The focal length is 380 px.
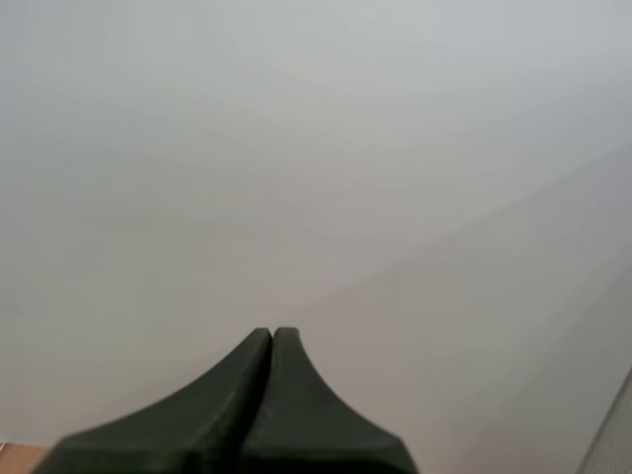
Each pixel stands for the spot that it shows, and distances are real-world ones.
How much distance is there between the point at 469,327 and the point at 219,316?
1.022ft

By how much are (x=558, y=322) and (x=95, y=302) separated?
578 mm

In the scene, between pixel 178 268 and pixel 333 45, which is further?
pixel 178 268

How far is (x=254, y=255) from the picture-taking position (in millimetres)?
445

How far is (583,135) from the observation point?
1.257ft

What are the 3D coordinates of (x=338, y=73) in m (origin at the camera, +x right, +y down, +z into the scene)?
(0.019, -0.163, 0.370)

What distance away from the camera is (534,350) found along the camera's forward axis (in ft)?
1.584

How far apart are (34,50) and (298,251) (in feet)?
1.084

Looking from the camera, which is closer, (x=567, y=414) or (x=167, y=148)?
(x=167, y=148)

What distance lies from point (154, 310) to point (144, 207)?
13.7 cm

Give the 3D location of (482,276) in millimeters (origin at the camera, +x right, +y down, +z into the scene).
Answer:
(191, 41, 445)

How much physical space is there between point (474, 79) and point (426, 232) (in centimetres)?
16.1

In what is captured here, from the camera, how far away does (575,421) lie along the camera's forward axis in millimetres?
527

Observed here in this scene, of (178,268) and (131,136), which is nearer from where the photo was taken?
(131,136)

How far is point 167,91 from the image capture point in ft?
1.248

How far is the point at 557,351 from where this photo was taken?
48.2 cm

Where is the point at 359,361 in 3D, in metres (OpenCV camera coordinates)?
(0.054, 0.158, 0.500)

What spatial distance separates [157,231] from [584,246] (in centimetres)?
48.4

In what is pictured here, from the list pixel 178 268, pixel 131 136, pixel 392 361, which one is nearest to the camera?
pixel 131 136

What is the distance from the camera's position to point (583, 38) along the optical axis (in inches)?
13.88

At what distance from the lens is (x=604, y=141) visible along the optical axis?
38.5 cm

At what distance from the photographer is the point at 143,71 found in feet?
1.228

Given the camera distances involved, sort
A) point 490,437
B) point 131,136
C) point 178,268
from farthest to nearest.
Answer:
point 490,437
point 178,268
point 131,136
